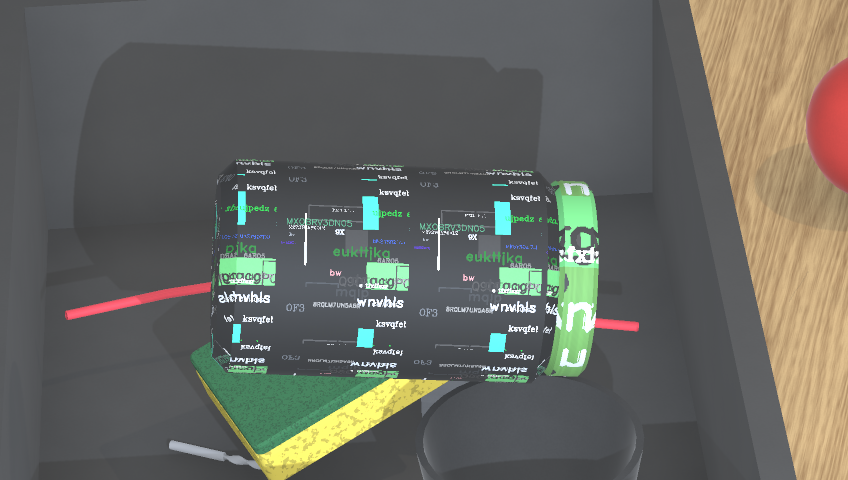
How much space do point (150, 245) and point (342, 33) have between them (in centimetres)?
13.2

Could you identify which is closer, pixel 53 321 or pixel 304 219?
pixel 304 219

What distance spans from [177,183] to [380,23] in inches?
4.81

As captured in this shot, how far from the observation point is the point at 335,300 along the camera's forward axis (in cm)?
143.3

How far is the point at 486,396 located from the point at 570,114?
0.249 meters

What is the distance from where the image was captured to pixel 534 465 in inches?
59.53

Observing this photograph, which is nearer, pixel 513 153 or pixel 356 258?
pixel 356 258

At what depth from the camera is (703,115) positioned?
5.164 ft

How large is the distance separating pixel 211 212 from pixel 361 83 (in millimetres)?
95

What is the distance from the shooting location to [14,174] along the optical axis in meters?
1.555

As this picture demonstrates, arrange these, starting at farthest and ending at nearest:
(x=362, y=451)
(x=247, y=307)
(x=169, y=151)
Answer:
1. (x=169, y=151)
2. (x=362, y=451)
3. (x=247, y=307)

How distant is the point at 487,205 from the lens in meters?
1.447

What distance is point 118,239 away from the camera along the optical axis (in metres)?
1.721

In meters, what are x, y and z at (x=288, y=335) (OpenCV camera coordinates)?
(-0.051, 0.036, 1.439)

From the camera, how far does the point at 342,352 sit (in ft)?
4.744

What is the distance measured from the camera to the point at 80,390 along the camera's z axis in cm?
162.9

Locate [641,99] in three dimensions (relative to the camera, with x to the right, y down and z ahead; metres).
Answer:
(0.097, -0.063, 1.709)

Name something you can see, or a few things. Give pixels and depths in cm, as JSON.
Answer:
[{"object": "jar", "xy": [401, 272], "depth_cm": 143.4}]
